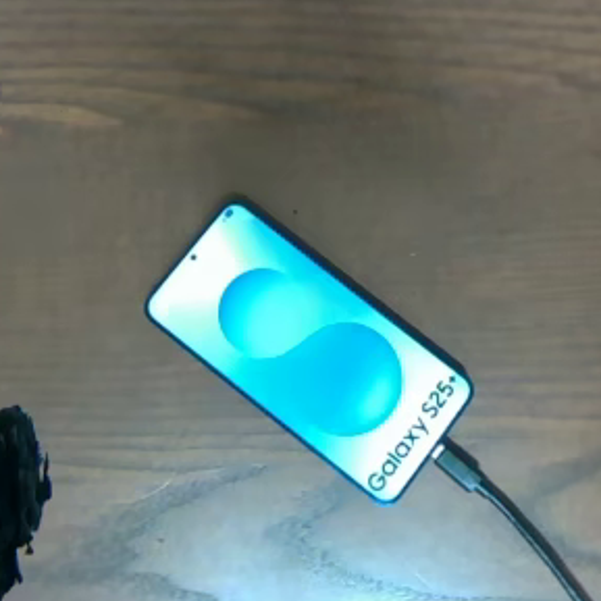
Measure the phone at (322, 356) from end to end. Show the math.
True span ~ 15.5 cm
Edges: (188, 250), (435, 446)
Span in the image = sqrt((435 - 188)**2 + (446 - 250)**2) = 315 px
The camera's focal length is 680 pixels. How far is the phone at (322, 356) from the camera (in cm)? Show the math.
Distance from the camera = focal length * true span / span in the image = 680 * 15.5 / 315 = 33.5 cm
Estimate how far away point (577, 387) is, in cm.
34.4
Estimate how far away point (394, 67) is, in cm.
37.2
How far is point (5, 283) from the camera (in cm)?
34.1
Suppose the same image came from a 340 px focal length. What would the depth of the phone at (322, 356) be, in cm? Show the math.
Distance from the camera = focal length * true span / span in the image = 340 * 15.5 / 315 = 16.7 cm
